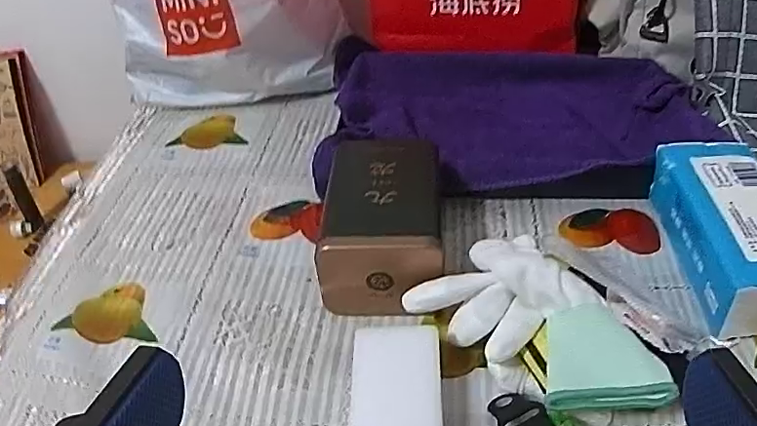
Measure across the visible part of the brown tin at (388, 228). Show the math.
Actual size ≈ 7.8 cm
Edge pixels: (320, 228), (441, 228)
Size in the image = 441 − 320 = 121 px
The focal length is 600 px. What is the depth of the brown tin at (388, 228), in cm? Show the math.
Depth = focal length × actual size ÷ size in the image = 600 × 7.8 ÷ 121 = 38.7 cm
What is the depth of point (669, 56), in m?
0.63
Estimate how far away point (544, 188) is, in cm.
49.2
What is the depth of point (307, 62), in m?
0.61
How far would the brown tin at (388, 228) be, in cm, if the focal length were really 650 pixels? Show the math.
Depth = focal length × actual size ÷ size in the image = 650 × 7.8 ÷ 121 = 41.9 cm
